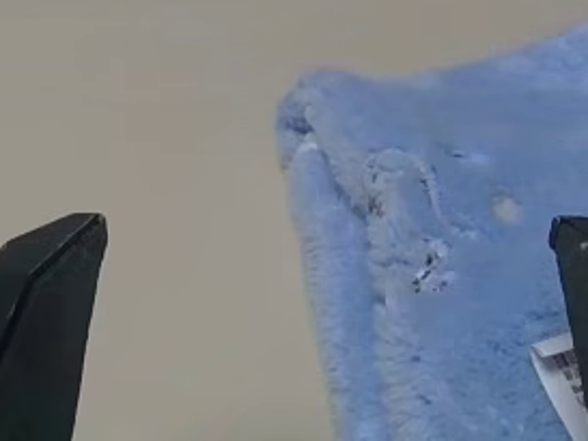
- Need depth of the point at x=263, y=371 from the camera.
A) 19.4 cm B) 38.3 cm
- A
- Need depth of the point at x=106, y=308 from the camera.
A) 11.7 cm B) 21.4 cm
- B
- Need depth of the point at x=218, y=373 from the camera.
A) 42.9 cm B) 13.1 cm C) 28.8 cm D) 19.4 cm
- D
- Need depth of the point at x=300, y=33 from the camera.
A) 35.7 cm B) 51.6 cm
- A
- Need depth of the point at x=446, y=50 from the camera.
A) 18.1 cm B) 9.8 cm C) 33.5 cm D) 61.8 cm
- C
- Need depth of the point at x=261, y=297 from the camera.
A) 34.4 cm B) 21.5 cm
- B
